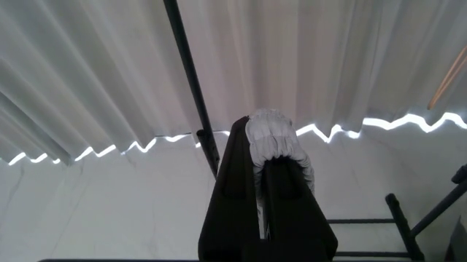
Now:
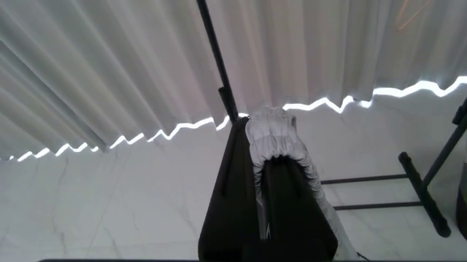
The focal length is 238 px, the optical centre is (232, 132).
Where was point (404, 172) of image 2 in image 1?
[391, 217]
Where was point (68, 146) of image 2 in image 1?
[24, 156]
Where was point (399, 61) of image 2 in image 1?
[391, 95]
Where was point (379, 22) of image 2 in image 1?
[377, 55]
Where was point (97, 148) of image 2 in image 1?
[59, 160]
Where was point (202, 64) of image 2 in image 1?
[184, 80]
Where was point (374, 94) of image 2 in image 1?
[363, 124]
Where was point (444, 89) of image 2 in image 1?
[430, 124]
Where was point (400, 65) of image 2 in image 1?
[392, 98]
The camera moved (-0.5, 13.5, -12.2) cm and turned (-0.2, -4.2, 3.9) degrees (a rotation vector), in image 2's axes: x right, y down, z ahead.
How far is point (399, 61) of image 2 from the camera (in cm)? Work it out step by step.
Same point in image 1: (391, 95)
Lens distortion: small
Without the rotation = (391, 95) rotated by (0.2, 4.2, -3.9) degrees = (415, 80)
Shift in y = 80 - 61 = 19 px
Pixels from centre = 80 - 132 = -52 px
Depth = (focal length · move down - pixels from centre · move ahead) / shift = (238 · 13.5 - (-52) · (-12.2)) / 19 = (3213 - 634.4) / 19 = 2578.6 / 19 = 135.7 cm
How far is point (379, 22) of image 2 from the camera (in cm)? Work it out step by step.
Same point in image 1: (377, 55)
Lens distortion: small
Without the rotation = (377, 55) rotated by (0.2, 4.2, -3.9) degrees = (396, 40)
Shift in y = 40 - 22 = 18 px
Pixels from centre = 40 - 132 = -92 px
Depth = (focal length · move down - pixels from centre · move ahead) / shift = (238 · 13.5 - (-92) · (-12.2)) / 18 = (3213 - 1122.4) / 18 = 2090.6 / 18 = 116.1 cm
